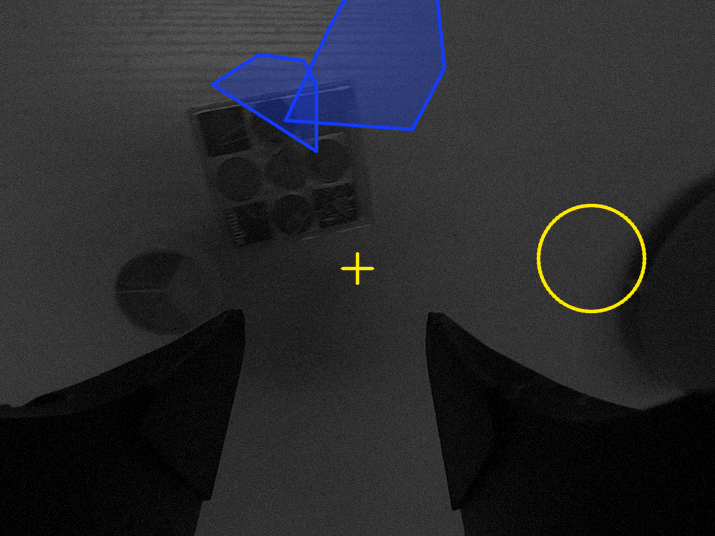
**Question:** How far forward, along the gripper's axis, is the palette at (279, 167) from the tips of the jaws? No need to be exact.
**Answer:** 3 inches.

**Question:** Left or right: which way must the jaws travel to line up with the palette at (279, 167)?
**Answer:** Left.

